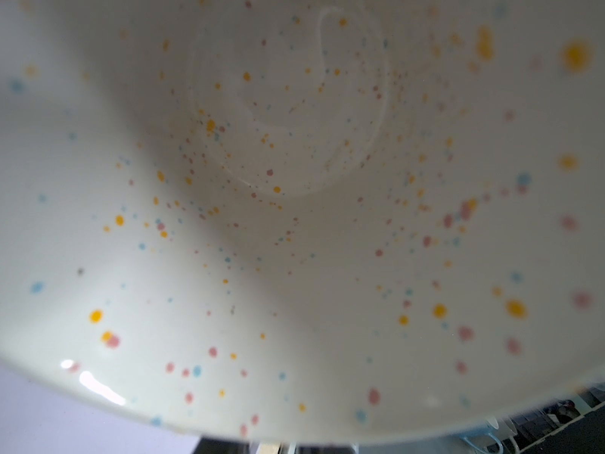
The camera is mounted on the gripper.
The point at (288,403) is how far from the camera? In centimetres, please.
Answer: 6.0 cm.
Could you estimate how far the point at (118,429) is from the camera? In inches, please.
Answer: About 9.3 in from the camera.
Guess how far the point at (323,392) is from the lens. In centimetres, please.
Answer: I'd estimate 6.2 cm.
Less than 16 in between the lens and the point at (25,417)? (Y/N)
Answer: Y
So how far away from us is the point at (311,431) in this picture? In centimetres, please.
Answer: About 5.9 cm.
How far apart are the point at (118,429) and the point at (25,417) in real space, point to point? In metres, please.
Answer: Just about 0.074 m.
